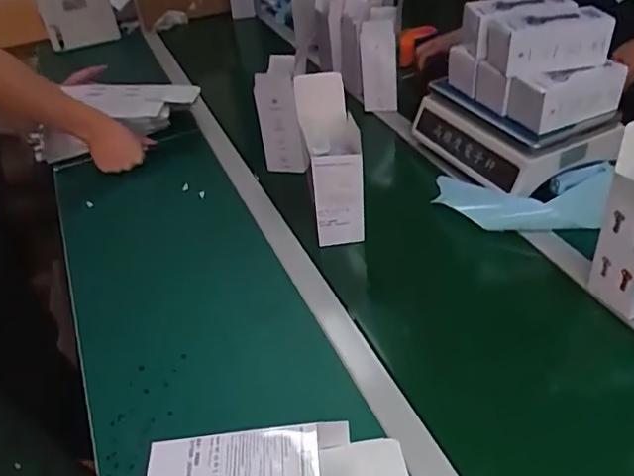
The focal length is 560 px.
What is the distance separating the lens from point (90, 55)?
1.633 metres

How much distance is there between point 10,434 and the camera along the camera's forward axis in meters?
1.834

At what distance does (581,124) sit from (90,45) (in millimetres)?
1325

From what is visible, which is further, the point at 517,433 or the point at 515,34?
the point at 517,433

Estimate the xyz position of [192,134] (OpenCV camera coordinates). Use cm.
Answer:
(-25.1, -20.9, 113.9)

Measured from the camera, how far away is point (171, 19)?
5.559 feet

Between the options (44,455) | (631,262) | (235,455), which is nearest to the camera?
(235,455)

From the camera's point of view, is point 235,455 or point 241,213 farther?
point 241,213

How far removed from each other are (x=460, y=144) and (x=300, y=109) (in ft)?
1.024

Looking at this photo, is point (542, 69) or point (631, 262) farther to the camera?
point (542, 69)

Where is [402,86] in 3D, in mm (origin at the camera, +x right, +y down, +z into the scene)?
(186, -327, 1203)

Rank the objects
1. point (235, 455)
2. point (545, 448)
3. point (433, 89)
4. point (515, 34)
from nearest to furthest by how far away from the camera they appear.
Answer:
1. point (235, 455)
2. point (515, 34)
3. point (545, 448)
4. point (433, 89)

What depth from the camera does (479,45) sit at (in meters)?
0.876

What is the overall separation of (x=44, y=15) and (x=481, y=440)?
5.097 ft

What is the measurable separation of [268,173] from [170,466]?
0.630m

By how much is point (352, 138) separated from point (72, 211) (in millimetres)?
598

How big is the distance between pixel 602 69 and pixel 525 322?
1.366ft

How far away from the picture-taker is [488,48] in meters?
0.874

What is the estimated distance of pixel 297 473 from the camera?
0.505 meters

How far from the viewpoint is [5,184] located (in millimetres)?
1370

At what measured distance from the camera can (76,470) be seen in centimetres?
187.2

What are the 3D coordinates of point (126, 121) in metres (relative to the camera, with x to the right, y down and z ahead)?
(-0.374, -0.229, 1.112)

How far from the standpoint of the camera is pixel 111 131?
1.022 metres
